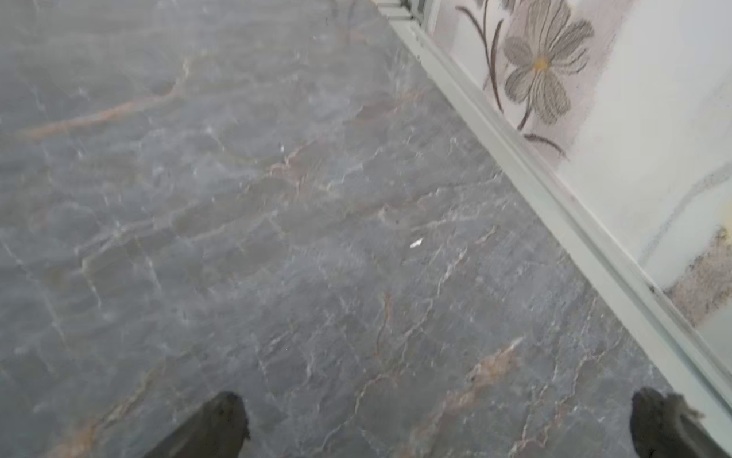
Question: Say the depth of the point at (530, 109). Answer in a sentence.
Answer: The distance from the camera to the point at (530, 109) is 355 millimetres.

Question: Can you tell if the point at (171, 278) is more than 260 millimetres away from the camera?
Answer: No.

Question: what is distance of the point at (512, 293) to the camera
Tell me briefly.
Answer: The point at (512, 293) is at a depth of 213 millimetres.

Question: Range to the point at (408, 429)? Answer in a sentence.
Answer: The camera is separated from the point at (408, 429) by 170 millimetres.

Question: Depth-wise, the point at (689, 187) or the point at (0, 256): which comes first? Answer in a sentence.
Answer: In this photo, of the point at (689, 187) and the point at (0, 256), the one closer to the camera is the point at (0, 256).

